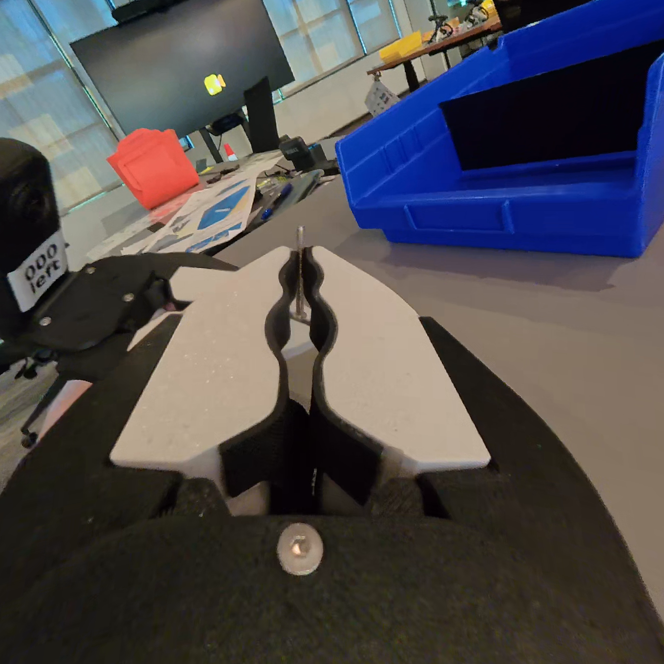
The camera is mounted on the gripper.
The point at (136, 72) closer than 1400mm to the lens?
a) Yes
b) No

b) No

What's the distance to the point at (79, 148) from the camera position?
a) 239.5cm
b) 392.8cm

b) 392.8cm

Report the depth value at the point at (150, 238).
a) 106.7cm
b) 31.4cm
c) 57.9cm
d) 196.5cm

a) 106.7cm

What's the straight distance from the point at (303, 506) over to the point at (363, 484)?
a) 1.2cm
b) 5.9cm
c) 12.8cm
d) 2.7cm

c) 12.8cm

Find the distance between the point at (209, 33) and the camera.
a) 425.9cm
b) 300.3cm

b) 300.3cm

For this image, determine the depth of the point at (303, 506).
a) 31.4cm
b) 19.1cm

b) 19.1cm

